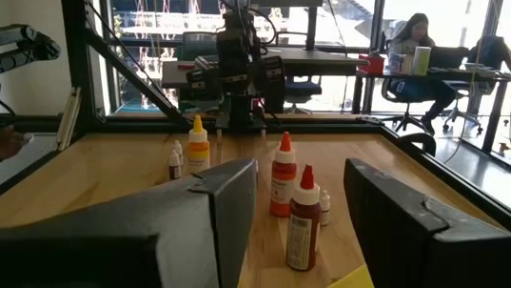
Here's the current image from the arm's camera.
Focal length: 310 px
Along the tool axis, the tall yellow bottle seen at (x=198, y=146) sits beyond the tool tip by 34cm.
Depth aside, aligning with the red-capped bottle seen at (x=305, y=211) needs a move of 2cm to the right and 15cm down.
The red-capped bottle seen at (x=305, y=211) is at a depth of 32cm.
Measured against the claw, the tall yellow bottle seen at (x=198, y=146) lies left.
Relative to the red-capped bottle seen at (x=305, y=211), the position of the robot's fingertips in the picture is higher.
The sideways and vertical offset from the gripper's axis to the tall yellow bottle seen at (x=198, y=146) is 13cm to the left and 15cm down.
